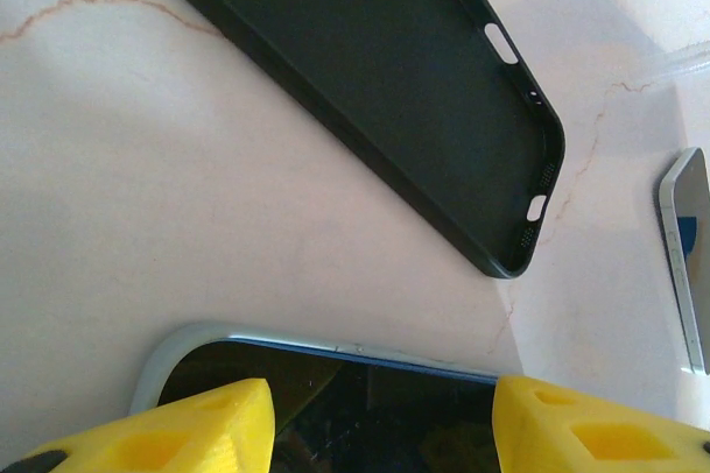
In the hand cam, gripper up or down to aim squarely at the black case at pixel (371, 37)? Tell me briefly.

Head up to aim at the black case.

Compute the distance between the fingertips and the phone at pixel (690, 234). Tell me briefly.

Around 28.3 cm, I'd say.

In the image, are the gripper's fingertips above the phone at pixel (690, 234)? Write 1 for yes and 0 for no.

0.

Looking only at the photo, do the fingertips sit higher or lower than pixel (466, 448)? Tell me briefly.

In the photo, the fingertips appear higher than pixel (466, 448).

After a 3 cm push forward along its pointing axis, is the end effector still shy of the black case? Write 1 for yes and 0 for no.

1

